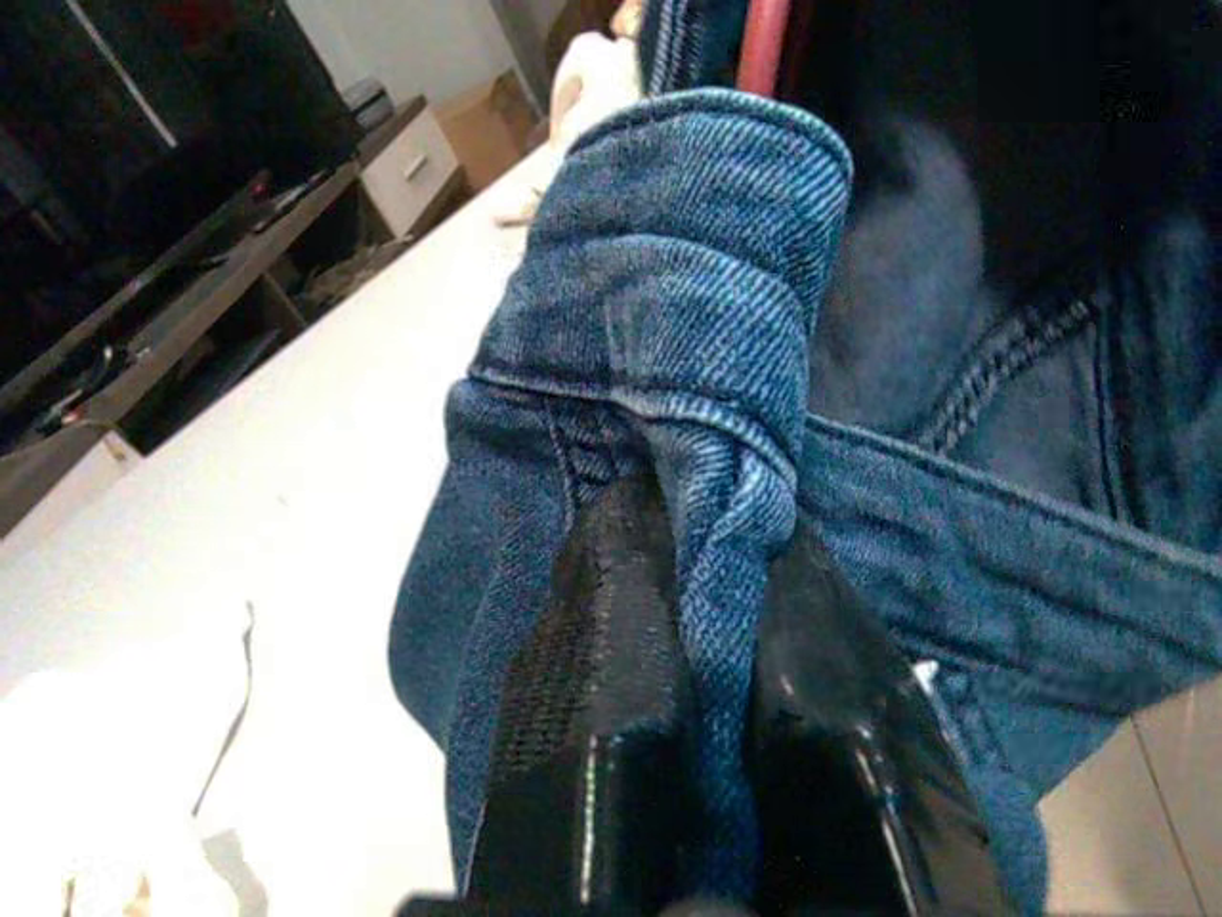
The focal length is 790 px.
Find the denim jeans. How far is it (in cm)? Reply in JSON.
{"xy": [978, 491], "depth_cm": 9.8}
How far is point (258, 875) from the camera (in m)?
0.305
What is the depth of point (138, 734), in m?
0.360
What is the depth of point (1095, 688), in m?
0.106
